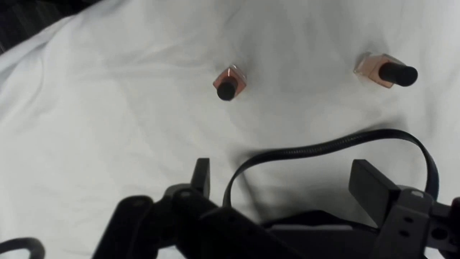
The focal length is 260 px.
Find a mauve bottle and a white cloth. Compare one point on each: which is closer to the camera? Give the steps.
Mauve bottle: at (379, 67), depth: about 26.1 cm
White cloth: at (115, 114), depth: about 34.4 cm
Comparison: 26.1 < 34.4
Closer to the camera: mauve bottle
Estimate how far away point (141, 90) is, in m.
0.330
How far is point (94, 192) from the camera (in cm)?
38.8
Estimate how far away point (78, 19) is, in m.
0.307
